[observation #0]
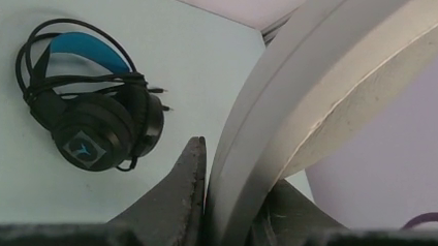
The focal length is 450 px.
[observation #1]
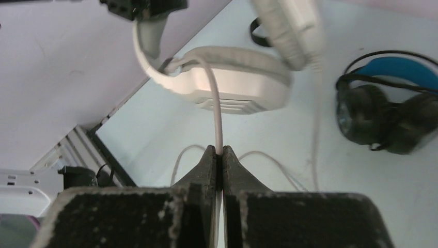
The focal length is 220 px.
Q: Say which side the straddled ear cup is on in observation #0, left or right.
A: left
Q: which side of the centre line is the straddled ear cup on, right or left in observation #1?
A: right
